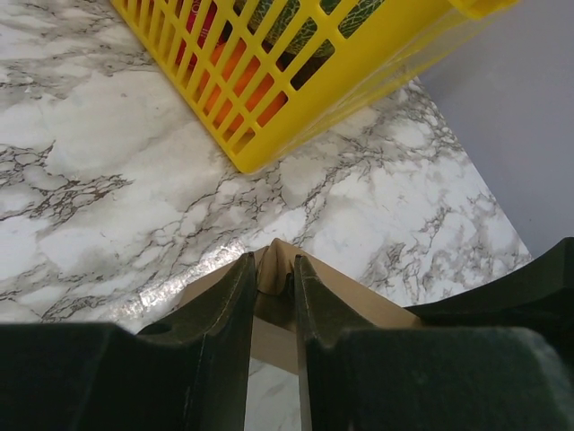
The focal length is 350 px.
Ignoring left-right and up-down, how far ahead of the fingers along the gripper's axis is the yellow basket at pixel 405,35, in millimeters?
96 mm

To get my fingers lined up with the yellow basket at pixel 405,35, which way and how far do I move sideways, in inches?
Right: 2.5 in

